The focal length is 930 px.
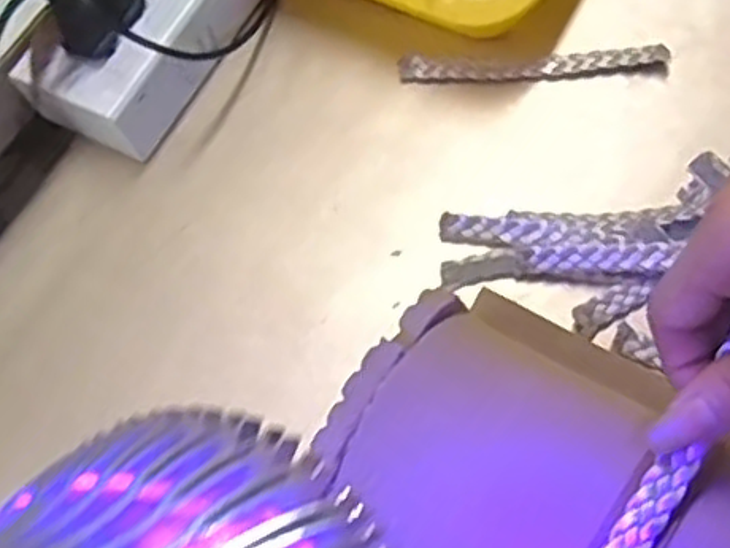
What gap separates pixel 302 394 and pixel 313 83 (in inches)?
6.54

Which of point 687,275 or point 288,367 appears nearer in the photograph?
point 687,275

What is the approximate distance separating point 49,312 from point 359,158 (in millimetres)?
171

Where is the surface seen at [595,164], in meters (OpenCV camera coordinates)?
(0.116, -0.054, 0.461)

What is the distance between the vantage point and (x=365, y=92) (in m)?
0.490

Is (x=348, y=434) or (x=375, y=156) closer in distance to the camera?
(x=348, y=434)

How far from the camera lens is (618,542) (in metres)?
0.271

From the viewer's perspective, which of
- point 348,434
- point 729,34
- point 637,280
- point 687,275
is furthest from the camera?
point 729,34

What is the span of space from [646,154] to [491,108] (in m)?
0.081

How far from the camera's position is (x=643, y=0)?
18.57 inches

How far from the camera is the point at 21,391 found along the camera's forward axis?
460 mm

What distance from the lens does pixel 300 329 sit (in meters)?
0.462

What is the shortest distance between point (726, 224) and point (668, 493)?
0.083 metres

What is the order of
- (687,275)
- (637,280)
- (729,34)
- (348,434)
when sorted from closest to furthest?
(687,275)
(348,434)
(637,280)
(729,34)

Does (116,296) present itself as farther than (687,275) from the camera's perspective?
Yes

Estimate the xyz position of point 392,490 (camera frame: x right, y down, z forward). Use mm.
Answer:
(10, 70, 299)

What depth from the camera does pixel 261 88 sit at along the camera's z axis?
1.641 ft

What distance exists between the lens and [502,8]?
0.447m

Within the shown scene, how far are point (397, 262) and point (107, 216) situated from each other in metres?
0.152

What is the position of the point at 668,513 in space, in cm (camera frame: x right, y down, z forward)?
(9.3, 7.3, 27.0)

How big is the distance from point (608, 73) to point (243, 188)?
0.639ft

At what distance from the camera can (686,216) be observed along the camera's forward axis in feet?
1.362

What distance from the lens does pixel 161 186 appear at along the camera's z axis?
19.43 inches
